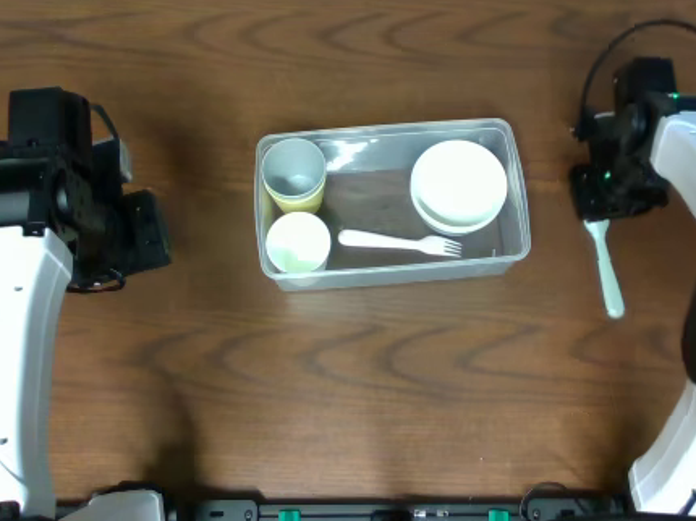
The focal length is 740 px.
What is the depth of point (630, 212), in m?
0.844
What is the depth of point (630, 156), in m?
0.725
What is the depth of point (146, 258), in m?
0.651
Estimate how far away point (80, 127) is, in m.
0.580
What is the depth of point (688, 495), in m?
0.628
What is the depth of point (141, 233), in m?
0.655
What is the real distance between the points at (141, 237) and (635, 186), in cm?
50.0
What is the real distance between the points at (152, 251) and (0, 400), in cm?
25.2
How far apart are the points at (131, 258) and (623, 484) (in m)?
0.511
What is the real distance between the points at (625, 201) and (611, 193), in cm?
1.9
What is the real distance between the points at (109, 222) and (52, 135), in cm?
9.0
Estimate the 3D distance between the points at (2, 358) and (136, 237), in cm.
24.1
